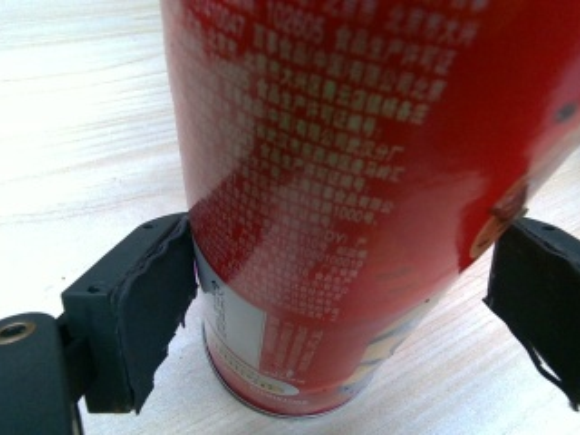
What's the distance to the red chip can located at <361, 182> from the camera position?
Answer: 43 mm
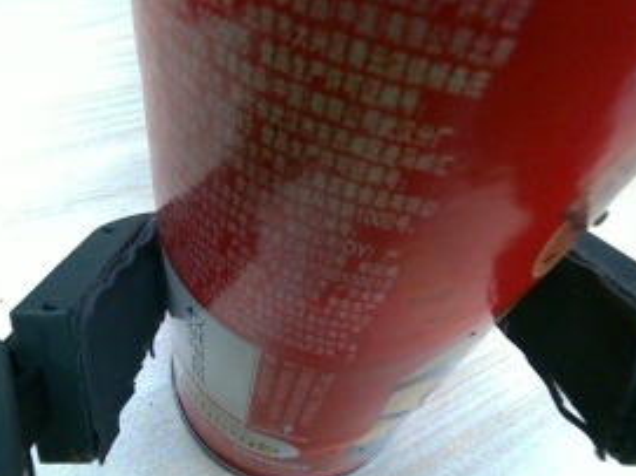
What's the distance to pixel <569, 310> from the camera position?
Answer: 83 mm
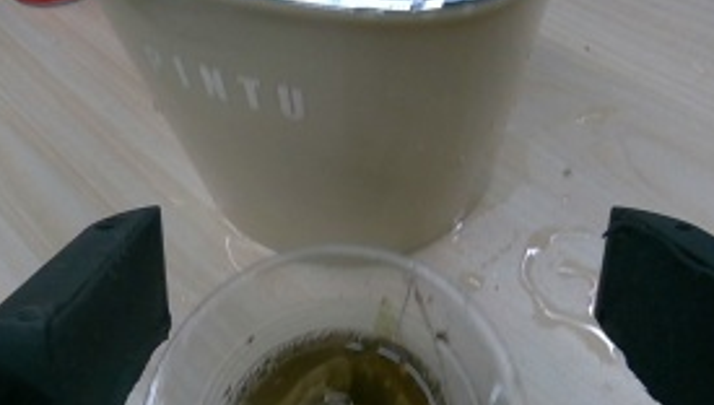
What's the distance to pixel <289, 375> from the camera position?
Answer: 138 mm
